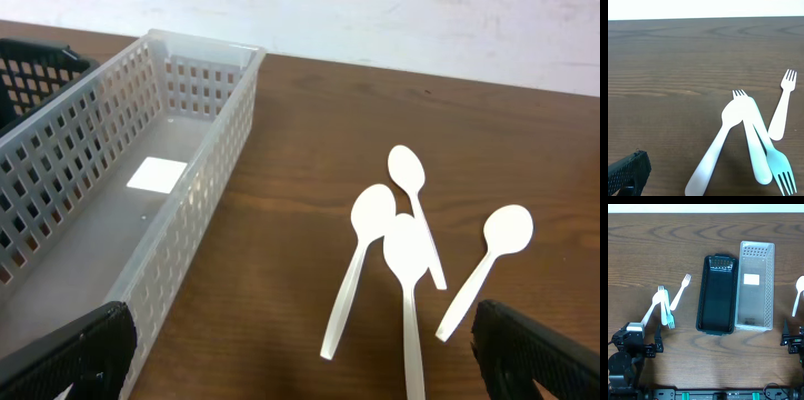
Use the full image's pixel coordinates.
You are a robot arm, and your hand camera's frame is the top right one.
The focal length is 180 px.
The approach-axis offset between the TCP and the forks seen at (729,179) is 0.080 m.
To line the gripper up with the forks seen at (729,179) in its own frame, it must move 0.114 m down.
